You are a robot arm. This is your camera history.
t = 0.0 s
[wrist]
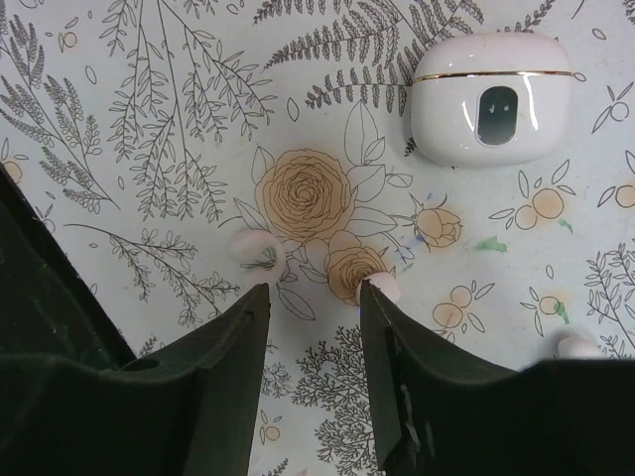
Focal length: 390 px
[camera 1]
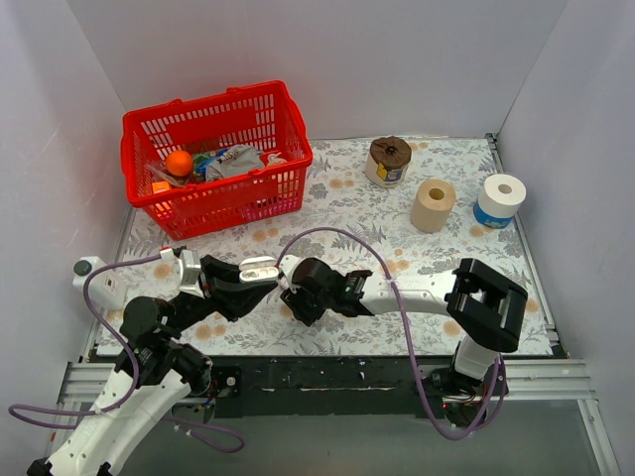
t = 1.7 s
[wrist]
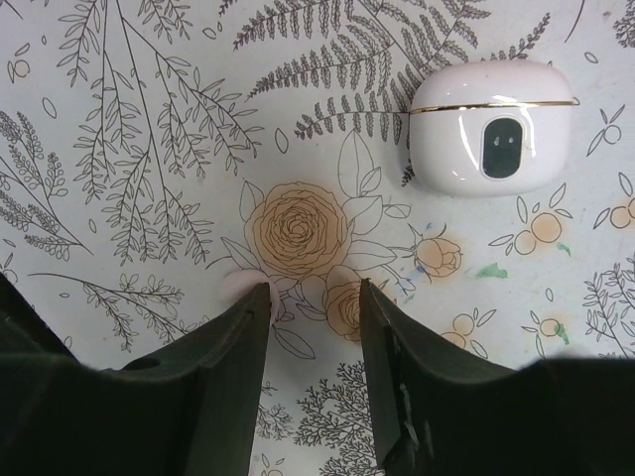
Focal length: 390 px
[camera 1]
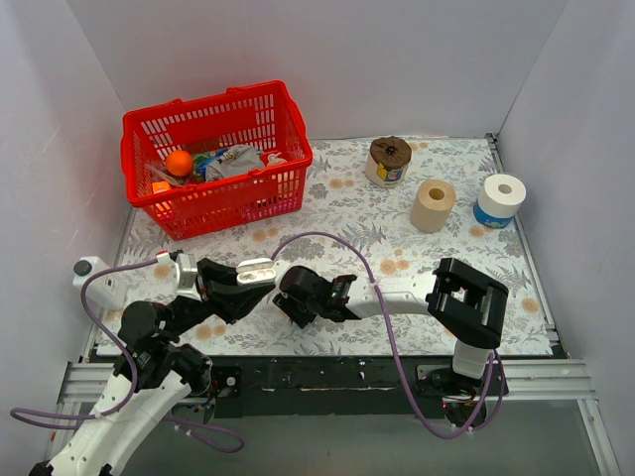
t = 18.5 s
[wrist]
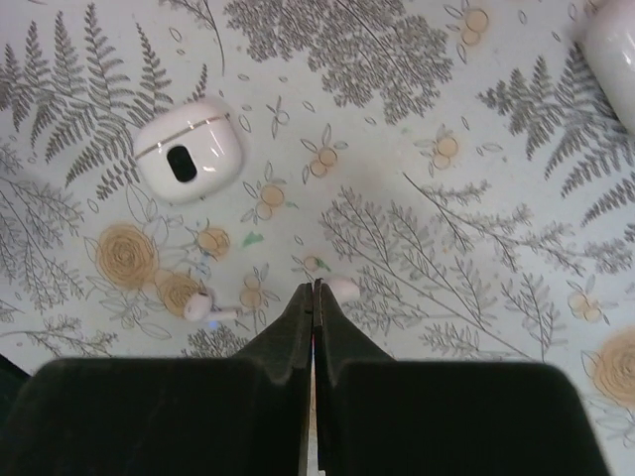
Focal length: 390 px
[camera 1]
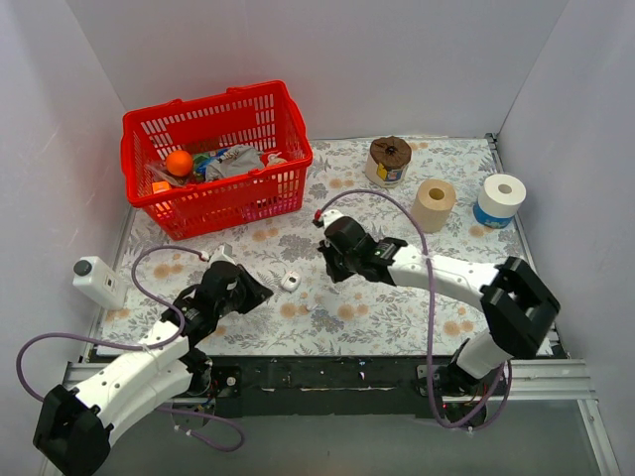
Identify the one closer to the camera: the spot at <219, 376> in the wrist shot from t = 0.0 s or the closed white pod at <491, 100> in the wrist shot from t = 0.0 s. the spot at <219, 376> in the wrist shot from t = 0.0 s
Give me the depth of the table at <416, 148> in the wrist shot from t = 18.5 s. roughly 7.8 inches
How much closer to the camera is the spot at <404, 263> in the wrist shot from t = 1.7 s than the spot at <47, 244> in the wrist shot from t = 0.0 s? 1.2 inches
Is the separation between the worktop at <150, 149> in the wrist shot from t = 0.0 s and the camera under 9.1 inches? yes
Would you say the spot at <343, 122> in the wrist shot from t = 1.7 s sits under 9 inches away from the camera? yes
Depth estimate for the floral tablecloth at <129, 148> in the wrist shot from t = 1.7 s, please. roughly 5.9 inches
